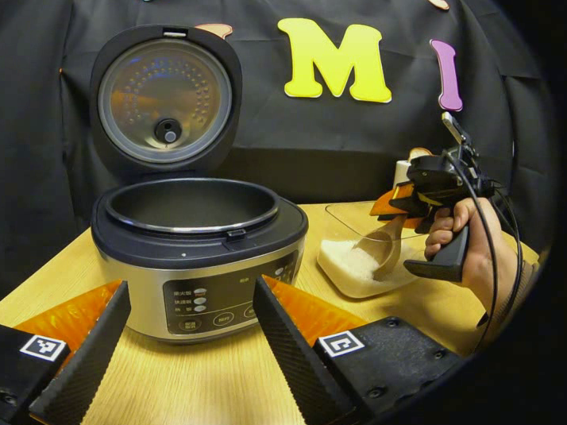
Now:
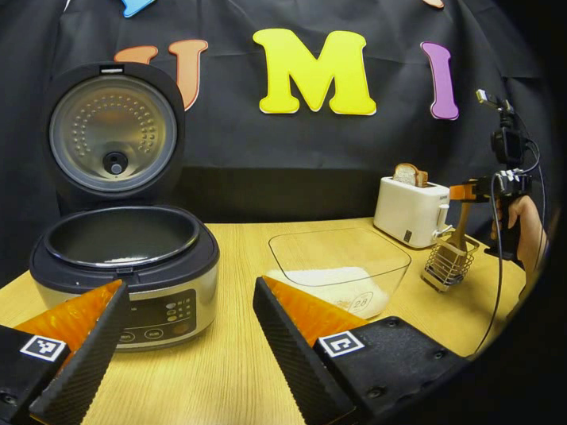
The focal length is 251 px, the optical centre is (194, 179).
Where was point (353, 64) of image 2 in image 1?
[371, 55]
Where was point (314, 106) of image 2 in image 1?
[336, 92]
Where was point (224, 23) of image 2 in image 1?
[247, 10]
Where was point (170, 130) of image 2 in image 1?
[226, 99]
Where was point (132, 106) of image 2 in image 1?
[189, 72]
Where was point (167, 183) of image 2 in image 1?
[217, 155]
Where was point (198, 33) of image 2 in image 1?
[222, 18]
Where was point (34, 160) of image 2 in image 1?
[45, 143]
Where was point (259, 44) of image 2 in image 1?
[283, 31]
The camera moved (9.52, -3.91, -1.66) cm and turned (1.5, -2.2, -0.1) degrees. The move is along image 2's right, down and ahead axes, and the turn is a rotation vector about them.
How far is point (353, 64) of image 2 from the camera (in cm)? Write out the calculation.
Same point in image 1: (371, 55)
Lens distortion: too large to triangulate
Depth by eye ~ 50.7 cm
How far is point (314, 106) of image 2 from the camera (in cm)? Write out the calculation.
Same point in image 1: (336, 92)
Lens distortion: too large to triangulate
Depth by eye ~ 57.4 cm
